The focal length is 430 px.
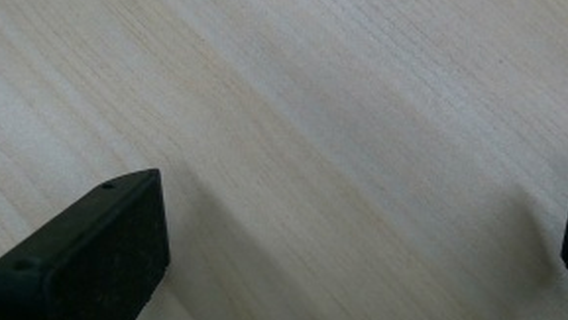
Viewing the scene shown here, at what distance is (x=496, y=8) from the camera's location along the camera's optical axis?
0.356ft

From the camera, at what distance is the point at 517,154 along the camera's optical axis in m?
0.10

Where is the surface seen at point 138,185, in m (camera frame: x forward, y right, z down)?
(0.081, -0.026, 0.005)

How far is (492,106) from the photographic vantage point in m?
0.10

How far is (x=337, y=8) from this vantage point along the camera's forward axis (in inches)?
4.44

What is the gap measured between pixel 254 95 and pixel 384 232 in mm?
48

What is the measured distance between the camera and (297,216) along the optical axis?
4.18 inches

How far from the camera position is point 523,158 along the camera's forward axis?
4.04 inches

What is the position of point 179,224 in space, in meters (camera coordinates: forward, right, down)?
(0.109, -0.025, 0.016)

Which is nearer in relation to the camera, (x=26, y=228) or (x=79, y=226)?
(x=79, y=226)

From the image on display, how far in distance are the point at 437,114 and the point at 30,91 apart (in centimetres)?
10.5

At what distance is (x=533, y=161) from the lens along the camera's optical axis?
10.2 centimetres

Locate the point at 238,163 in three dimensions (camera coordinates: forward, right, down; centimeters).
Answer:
(10.9, -1.1, 0.1)

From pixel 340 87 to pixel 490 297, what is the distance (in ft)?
0.21

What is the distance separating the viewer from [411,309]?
3.96 inches

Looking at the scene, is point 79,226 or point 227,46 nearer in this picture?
point 79,226

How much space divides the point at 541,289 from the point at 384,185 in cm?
4.6

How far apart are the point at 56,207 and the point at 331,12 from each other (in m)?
0.09

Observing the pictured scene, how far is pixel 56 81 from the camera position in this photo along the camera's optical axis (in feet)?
0.38

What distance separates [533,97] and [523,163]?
18 mm
